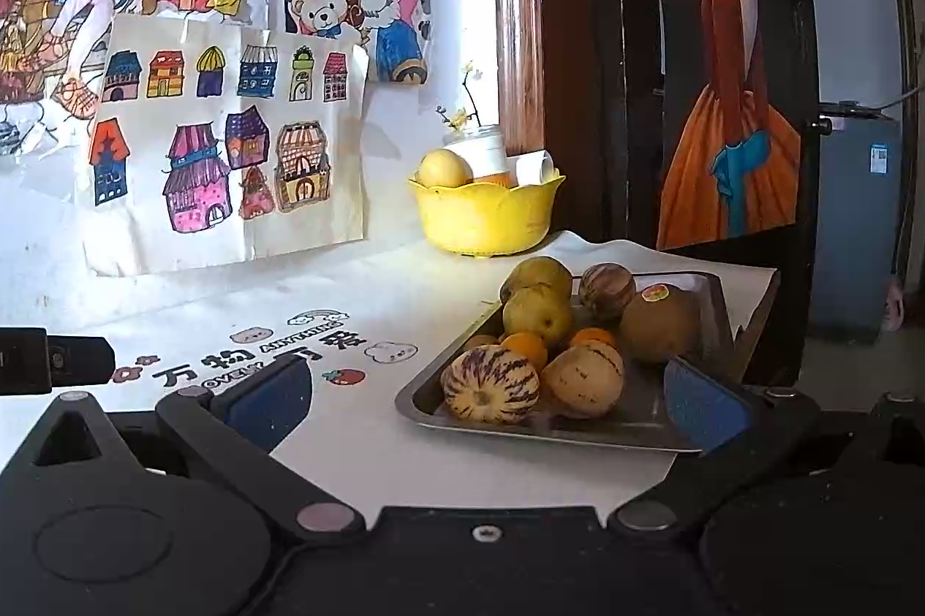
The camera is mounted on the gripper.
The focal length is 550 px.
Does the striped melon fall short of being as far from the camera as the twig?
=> yes
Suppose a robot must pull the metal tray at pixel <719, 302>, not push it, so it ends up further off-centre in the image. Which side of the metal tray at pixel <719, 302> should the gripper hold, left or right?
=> right
